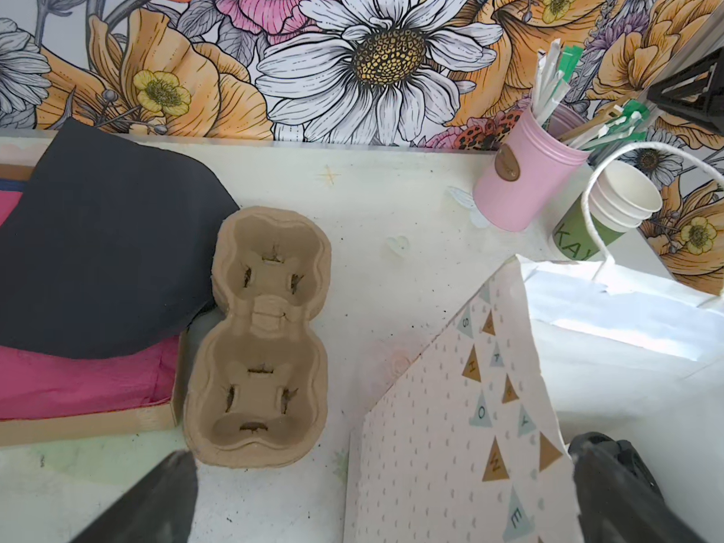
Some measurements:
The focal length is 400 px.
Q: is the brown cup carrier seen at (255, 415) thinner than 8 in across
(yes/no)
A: Yes.
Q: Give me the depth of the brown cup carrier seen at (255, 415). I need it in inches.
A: It's roughly 13.1 in from the lens.
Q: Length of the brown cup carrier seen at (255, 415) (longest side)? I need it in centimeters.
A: About 21.5 cm, I think.
